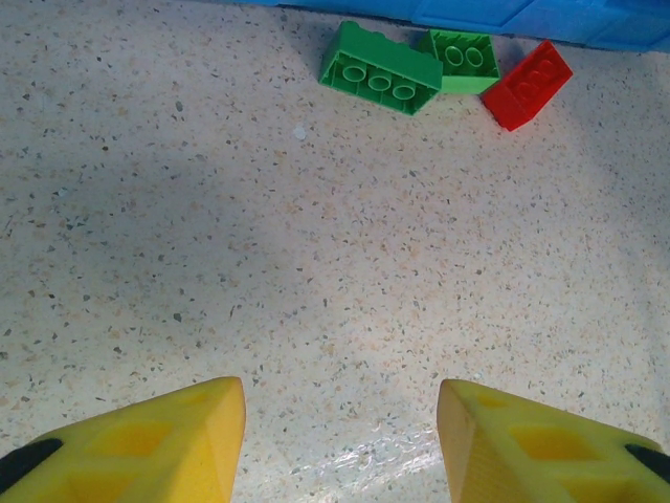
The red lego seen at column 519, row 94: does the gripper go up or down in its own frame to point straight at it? To aim directly at the red lego seen at column 519, row 94, the end effector must shift, in its own frame, up.
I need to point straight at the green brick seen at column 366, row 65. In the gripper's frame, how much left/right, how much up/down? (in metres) It's 0.013 m to the right and 0.062 m up.
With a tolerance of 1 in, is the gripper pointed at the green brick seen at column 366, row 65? no
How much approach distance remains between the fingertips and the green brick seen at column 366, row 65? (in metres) Approximately 0.184 m.
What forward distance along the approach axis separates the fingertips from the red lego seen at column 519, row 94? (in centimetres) 21.8 cm in the pointing direction.
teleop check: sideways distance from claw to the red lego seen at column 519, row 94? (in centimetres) Something like 11.6 cm to the right.
